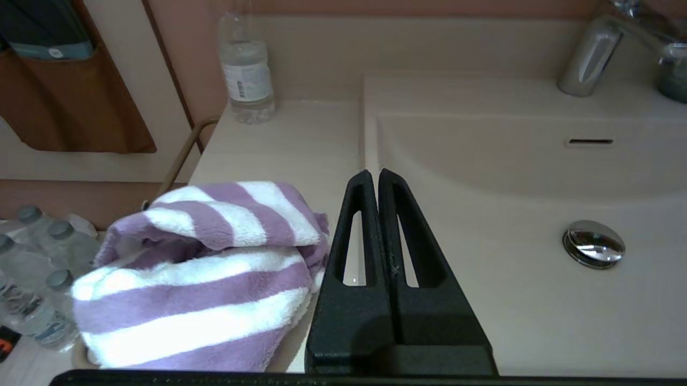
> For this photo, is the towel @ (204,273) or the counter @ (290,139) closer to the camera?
the towel
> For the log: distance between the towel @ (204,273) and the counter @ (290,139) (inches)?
11.4in
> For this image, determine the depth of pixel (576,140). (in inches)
18.2in
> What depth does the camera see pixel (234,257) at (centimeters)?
27.5cm
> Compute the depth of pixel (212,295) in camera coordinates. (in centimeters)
25.2cm
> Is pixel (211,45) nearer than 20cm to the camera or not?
no
